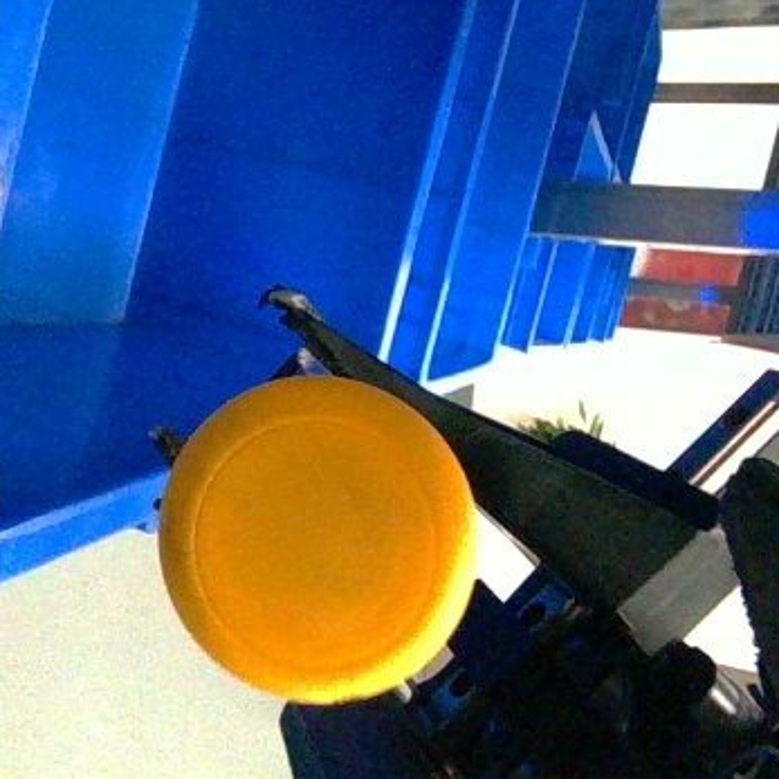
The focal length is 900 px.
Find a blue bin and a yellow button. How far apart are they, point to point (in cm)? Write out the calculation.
Blue bin: pixel (3, 84), depth ≈ 19.3 cm
Yellow button: pixel (317, 512), depth ≈ 10.9 cm
Difference in the image plane ≈ 9.5 cm
Depth difference = 19.3 − 10.9 = 8.4 cm
Straight-line distance = √(difference in the image plane² + depth difference²) = √(9.5² + 8.4²) = 12.7 cm
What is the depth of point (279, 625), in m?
0.106
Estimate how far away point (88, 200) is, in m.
0.527
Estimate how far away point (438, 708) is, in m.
0.176
